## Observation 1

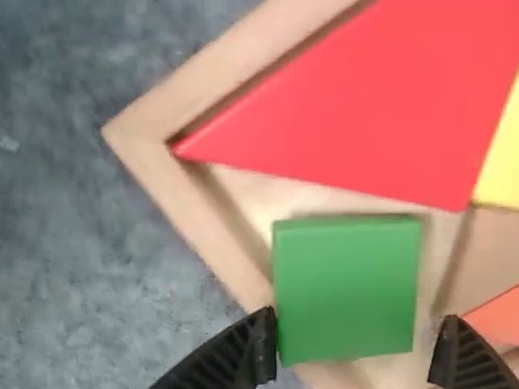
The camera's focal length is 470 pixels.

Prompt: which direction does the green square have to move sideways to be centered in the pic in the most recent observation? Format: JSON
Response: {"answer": "left"}

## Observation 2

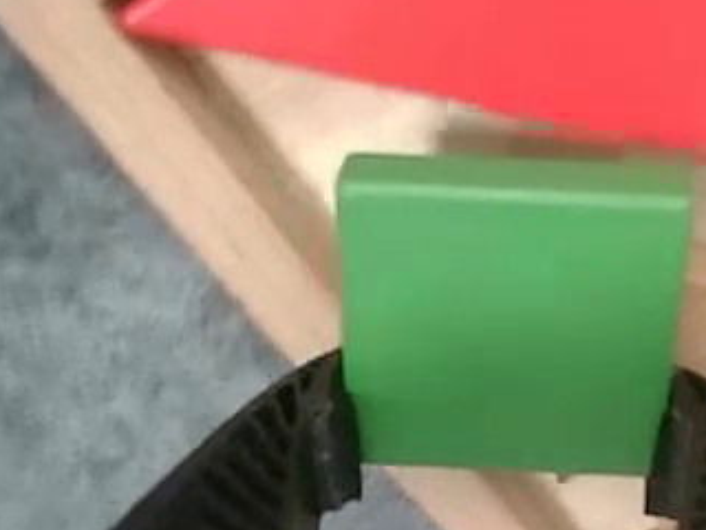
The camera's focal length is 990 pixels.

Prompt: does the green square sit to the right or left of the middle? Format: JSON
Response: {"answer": "right"}

